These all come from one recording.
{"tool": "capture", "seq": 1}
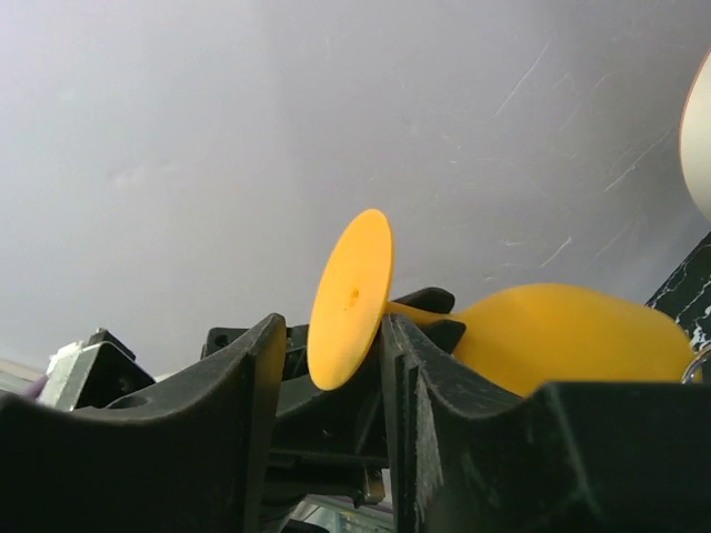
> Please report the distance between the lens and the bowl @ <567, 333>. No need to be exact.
19 centimetres
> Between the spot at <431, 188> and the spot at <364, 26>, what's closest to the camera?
the spot at <364, 26>
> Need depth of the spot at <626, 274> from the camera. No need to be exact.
63 centimetres
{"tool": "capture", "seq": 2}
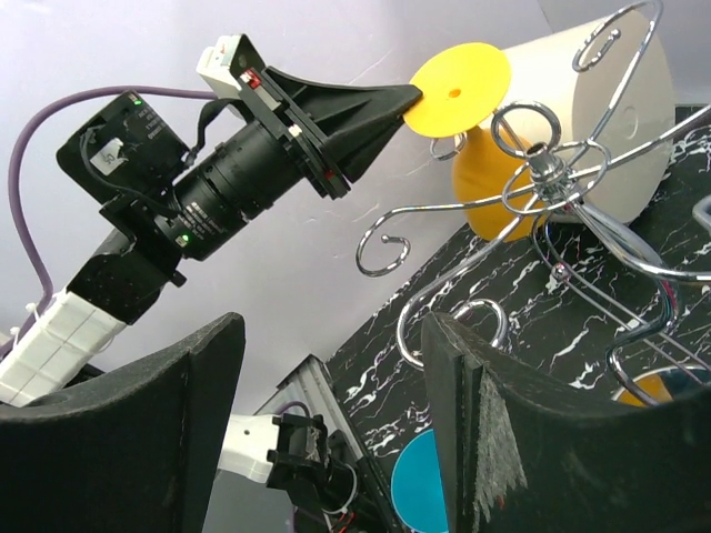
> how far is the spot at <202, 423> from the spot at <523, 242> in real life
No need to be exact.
66 centimetres
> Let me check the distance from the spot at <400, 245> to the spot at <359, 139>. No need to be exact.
54 centimetres
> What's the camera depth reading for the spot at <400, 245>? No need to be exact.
83 centimetres
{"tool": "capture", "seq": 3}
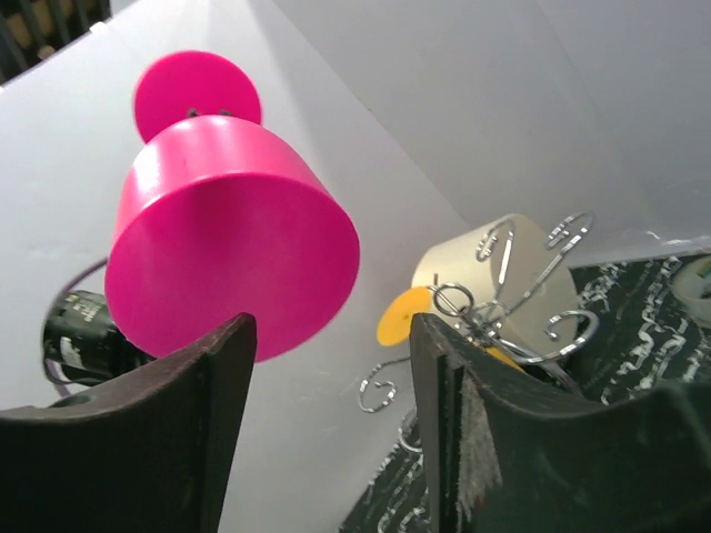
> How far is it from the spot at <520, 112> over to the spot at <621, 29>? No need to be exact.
20 centimetres
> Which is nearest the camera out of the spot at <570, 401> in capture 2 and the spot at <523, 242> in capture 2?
the spot at <570, 401> in capture 2
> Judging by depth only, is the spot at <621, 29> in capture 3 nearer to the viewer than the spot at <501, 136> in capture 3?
yep
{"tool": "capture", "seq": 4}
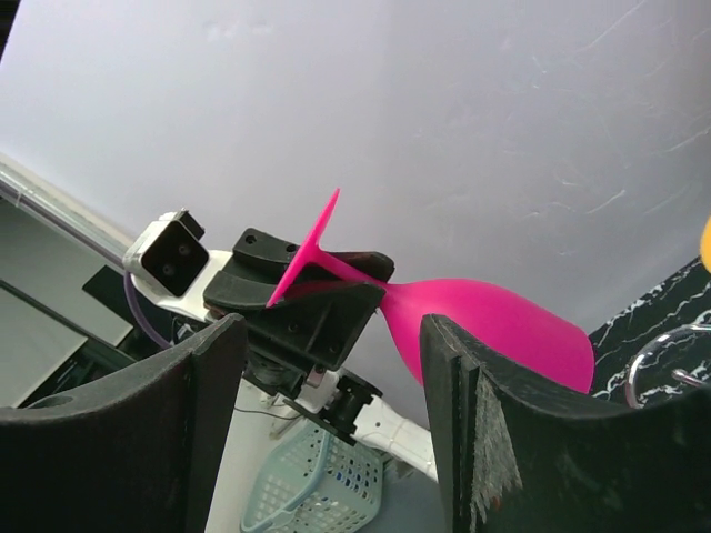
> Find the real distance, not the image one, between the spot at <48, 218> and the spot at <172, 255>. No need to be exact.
56 centimetres
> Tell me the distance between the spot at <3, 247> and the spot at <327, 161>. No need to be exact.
292 centimetres
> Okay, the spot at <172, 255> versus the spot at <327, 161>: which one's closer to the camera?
the spot at <172, 255>
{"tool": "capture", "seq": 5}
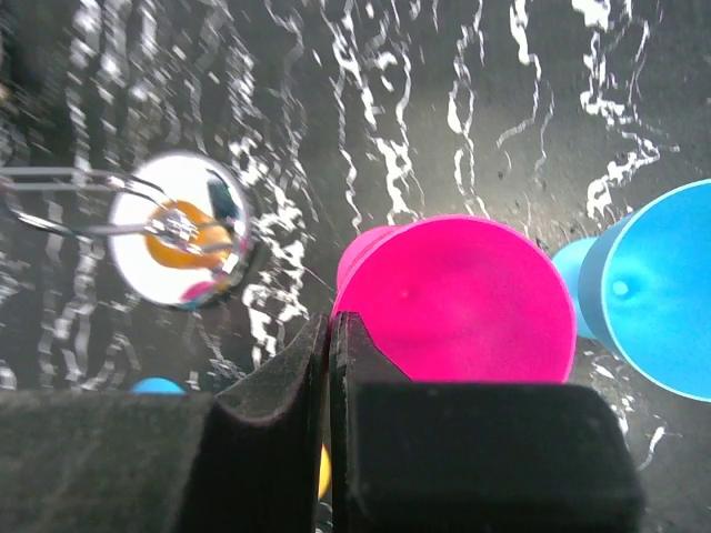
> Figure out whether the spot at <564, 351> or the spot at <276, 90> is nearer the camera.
the spot at <564, 351>
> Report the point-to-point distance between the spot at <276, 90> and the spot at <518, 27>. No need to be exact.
21 centimetres
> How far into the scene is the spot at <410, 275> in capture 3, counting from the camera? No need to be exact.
97 centimetres
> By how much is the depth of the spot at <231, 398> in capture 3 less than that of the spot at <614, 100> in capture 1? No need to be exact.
41 centimetres
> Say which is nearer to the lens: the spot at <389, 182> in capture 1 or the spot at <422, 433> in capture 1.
the spot at <422, 433> in capture 1
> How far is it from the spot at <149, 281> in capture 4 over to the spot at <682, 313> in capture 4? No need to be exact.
65 centimetres
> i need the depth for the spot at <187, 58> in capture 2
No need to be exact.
62 centimetres
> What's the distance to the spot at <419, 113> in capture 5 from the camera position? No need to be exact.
36 centimetres
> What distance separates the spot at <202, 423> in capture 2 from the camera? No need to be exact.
10 centimetres
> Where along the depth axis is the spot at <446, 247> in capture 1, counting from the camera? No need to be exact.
61 centimetres
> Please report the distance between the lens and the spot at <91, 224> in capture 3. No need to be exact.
74 centimetres
